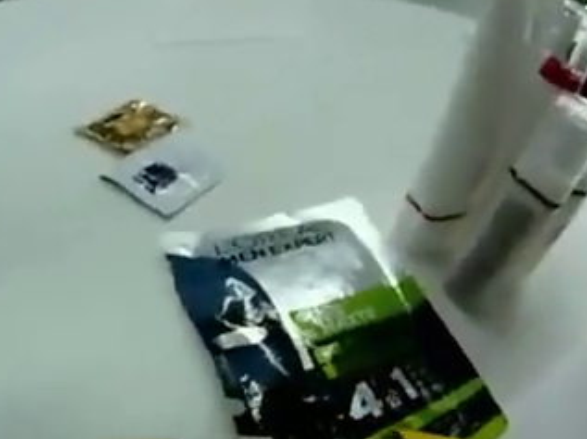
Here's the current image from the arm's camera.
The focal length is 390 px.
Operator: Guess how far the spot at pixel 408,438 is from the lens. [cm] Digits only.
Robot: 9.6
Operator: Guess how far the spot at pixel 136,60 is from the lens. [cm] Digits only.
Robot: 37.6
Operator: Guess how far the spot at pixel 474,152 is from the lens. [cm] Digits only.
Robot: 17.1
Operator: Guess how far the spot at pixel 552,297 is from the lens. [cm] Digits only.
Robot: 22.4
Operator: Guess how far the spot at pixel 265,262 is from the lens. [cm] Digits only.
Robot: 19.6
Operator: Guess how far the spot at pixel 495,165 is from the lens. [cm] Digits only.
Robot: 17.2
